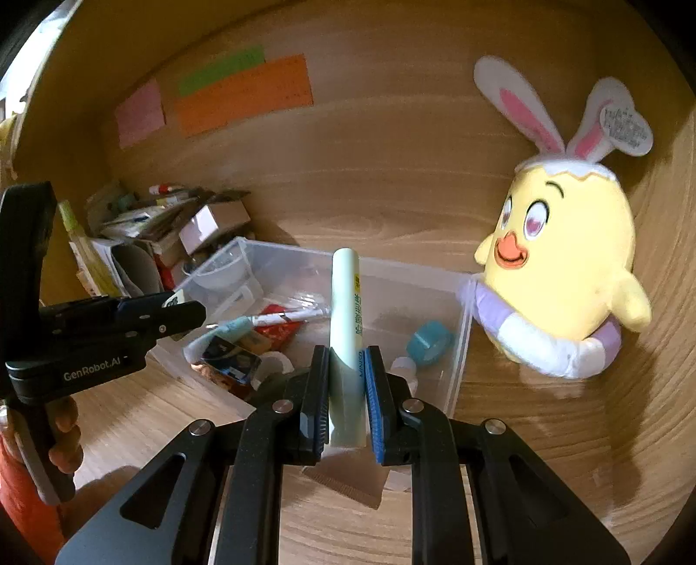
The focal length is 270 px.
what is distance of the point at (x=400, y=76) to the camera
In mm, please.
198 mm.
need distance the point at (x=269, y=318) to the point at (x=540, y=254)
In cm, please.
24.9 cm.
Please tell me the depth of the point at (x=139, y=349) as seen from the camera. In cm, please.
10.3 cm.
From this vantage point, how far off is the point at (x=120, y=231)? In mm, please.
259 mm.
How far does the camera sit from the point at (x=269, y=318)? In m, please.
0.269 m.
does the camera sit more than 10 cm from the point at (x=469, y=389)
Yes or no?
Yes.
